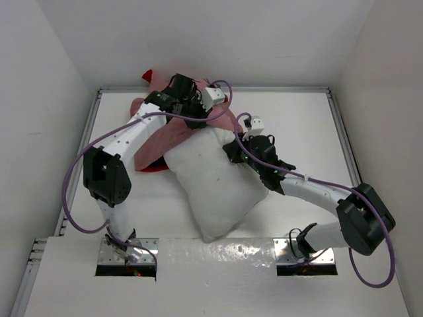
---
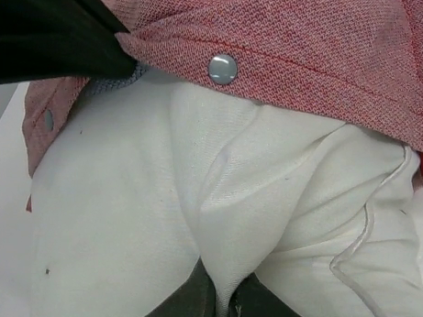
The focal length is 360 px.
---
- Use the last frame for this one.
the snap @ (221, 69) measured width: 1 cm
